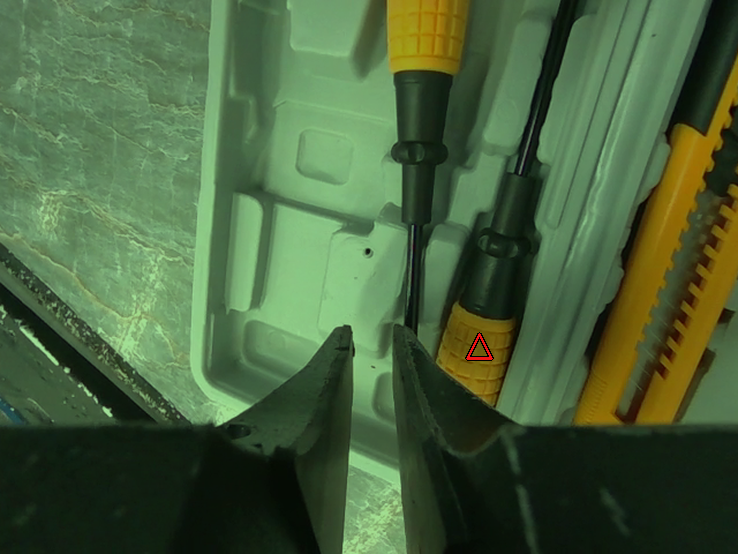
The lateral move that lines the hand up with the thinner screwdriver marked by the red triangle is 1.2 in to the right.
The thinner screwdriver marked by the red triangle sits 5.8 in from the camera.
